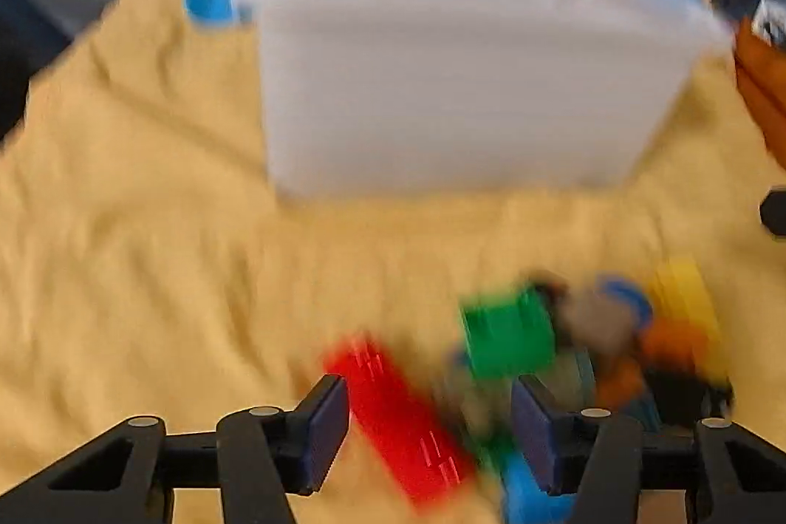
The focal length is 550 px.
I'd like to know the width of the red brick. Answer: 2.9 centimeters
